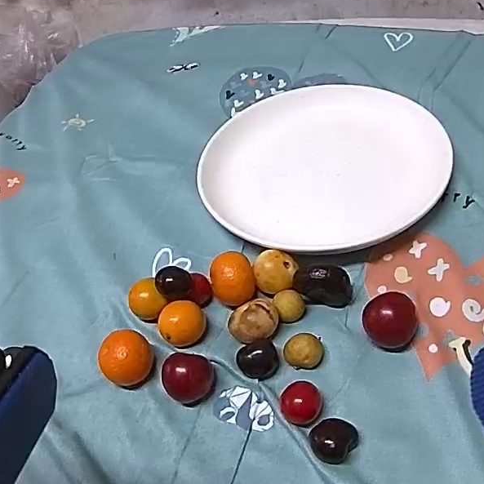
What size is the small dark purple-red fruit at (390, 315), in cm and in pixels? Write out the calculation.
True size ≈ 4.4 cm
Opposite edges: (390, 291), (390, 350)
Size in pixels = 350 − 291 = 59 px
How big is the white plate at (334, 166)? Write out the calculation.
True size ≈ 25.7 cm
Opposite edges: (197, 168), (451, 168)
Size in pixels = 451 − 197 = 254 px
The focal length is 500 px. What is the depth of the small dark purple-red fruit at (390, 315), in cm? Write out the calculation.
Depth = focal length × true size / size in pixels = 500 × 4.4 / 59 = 37.3 cm
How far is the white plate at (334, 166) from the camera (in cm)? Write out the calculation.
Depth = focal length × true size / size in pixels = 500 × 25.7 / 254 = 50.6 cm
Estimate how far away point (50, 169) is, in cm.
61.8
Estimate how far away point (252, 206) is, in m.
0.51
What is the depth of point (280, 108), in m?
0.59
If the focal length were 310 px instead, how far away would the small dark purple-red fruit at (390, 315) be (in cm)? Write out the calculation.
Depth = focal length × true size / size in pixels = 310 × 4.4 / 59 = 23.1 cm
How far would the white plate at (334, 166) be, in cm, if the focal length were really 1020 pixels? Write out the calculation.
Depth = focal length × true size / size in pixels = 1020 × 25.7 / 254 = 103.2 cm
